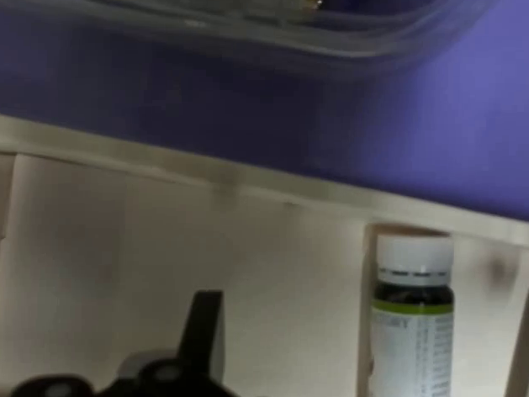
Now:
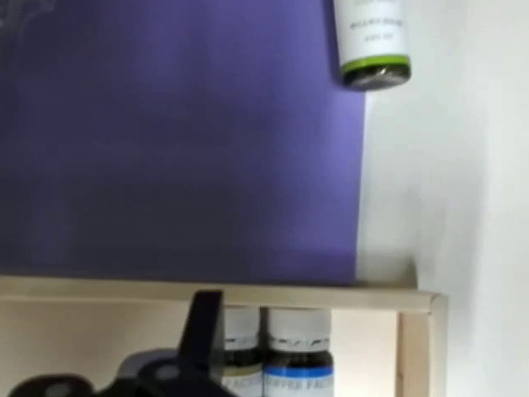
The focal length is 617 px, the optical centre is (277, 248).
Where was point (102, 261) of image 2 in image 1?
[457, 194]
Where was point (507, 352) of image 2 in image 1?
out of view
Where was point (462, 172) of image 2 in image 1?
out of view
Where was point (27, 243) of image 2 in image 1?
[382, 163]
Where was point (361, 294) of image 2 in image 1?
out of view
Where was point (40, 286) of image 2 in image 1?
[423, 213]
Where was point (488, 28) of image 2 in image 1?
out of view
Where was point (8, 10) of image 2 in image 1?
out of view
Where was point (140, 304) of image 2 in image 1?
[492, 248]
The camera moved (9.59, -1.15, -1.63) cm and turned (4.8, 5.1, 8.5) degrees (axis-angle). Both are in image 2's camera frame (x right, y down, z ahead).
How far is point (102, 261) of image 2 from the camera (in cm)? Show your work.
Same point in image 1: (457, 194)
Lens distortion: small
Without the rotation = (457, 194) rotated by (-4.8, -5.1, -8.5) degrees = (392, 225)
Parallax in x = 392 − 102 = 290 px
Pixels from centre = 392 − 277 = 115 px
Depth = (focal length × move right − pixels from centre × move ahead) / parallax = (617 × 9.59 − 115 × (-1.63)) / 290 = (5917.03 − (-187.45)) / 290 = 6104.48 / 290 = 21.0 cm
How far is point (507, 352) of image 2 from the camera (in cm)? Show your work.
Same point in image 1: out of view, so can't triangulate
Depth ≈ 23.2 cm
